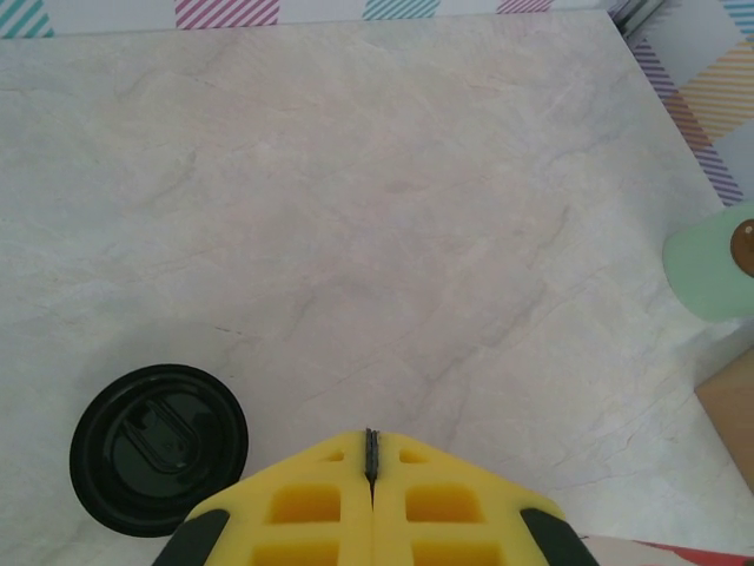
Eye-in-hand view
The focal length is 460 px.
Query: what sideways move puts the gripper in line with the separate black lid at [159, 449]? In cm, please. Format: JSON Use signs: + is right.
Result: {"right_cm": -12.2}
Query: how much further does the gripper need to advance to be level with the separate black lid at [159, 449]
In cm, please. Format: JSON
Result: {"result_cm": 12.9}
